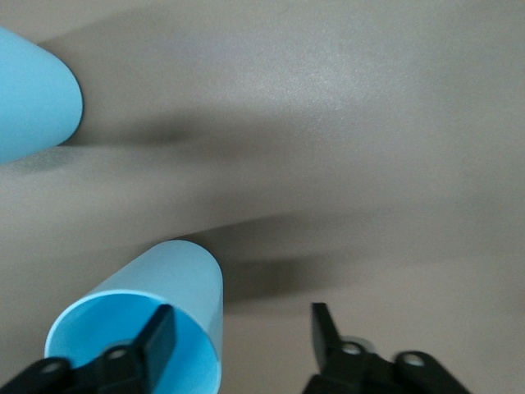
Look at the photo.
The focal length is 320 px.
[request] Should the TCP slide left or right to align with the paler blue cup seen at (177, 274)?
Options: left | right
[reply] left
